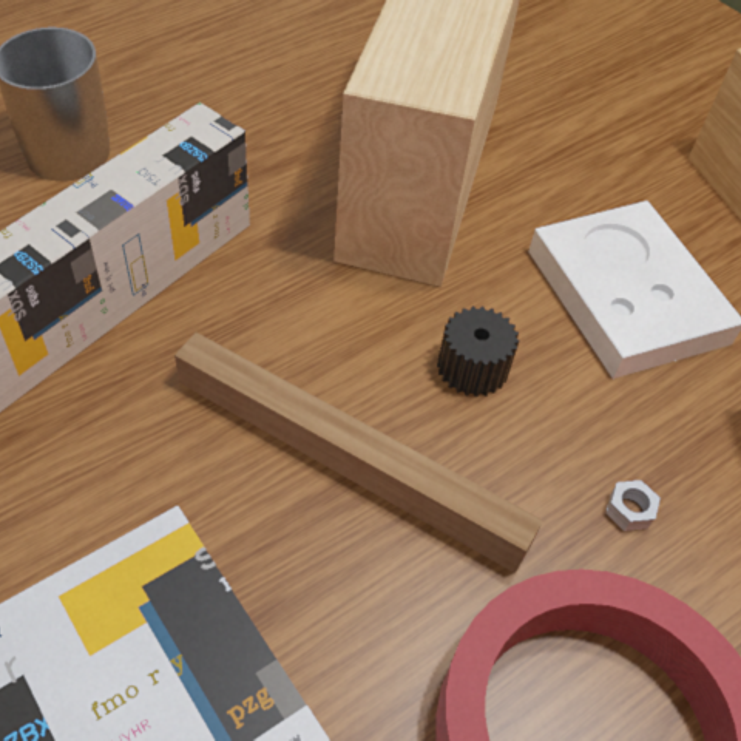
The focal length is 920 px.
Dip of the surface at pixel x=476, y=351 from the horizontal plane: 1°
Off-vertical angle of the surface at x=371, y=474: 1°
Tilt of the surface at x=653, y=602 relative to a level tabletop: 0°
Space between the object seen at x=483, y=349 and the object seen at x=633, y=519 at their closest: 2.4 in
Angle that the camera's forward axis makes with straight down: 37°
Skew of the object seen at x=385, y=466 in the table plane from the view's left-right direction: 31°
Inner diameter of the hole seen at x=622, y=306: 0.4 in
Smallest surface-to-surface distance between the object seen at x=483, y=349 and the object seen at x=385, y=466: 1.8 in
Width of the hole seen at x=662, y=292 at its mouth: 0.4 in
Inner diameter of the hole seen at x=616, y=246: 1.1 in
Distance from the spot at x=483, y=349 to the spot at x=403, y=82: 4.3 in
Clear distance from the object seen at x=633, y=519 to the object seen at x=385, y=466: 1.3 in
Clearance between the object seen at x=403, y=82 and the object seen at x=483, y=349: 1.2 in
